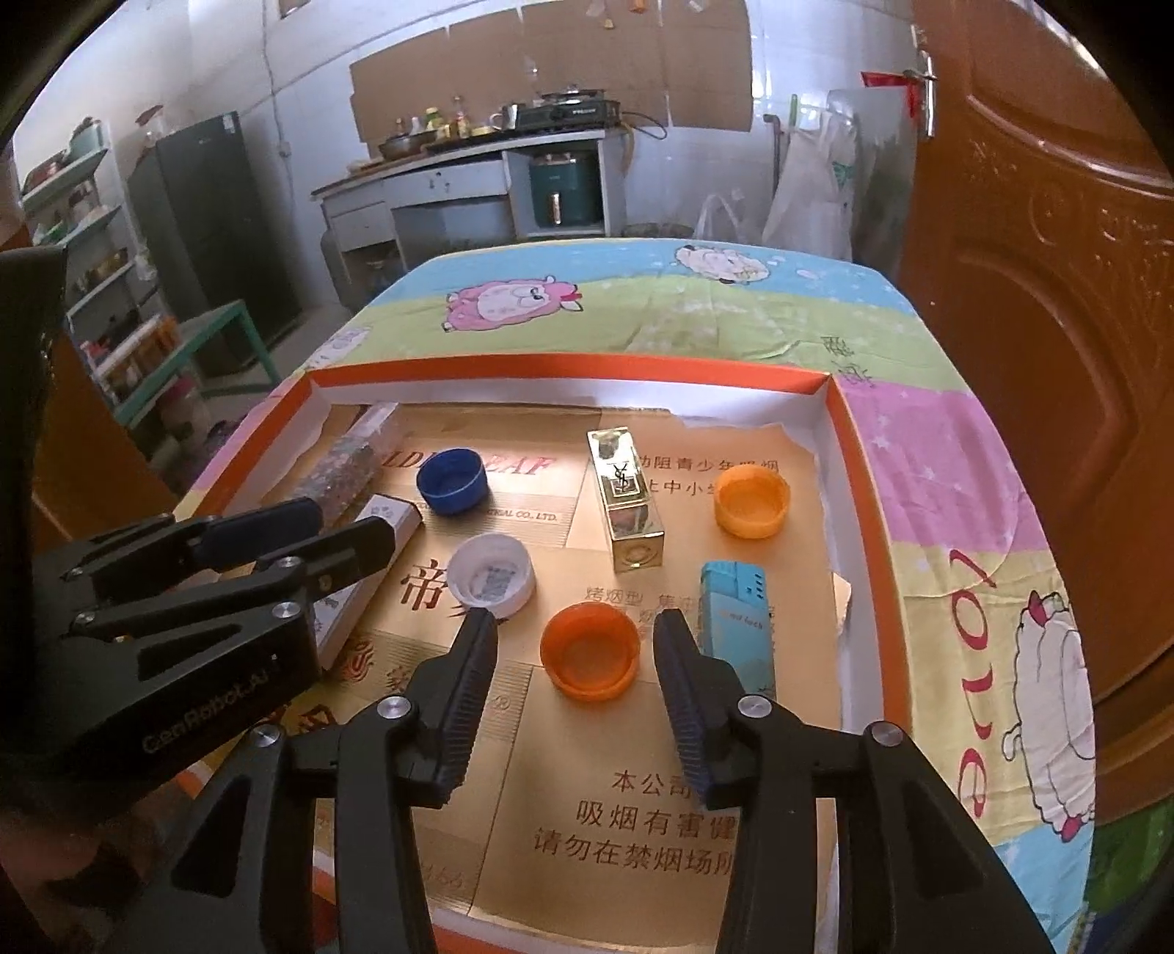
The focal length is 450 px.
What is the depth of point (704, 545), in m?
0.164
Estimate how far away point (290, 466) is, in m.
0.232
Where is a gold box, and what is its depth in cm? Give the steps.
Position in the image: (628, 503)
Edge pixels: (602, 503), (649, 493)
Span in the image = √((649 − 602)² + (503 − 493)²) = 48 px
Physical span ≈ 1.7 cm
Distance from the camera = focal length × physical span ÷ span in the image = 450 × 1.7 ÷ 48 = 15.9 cm
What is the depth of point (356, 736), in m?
0.066
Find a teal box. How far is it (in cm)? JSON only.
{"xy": [738, 617], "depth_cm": 13.2}
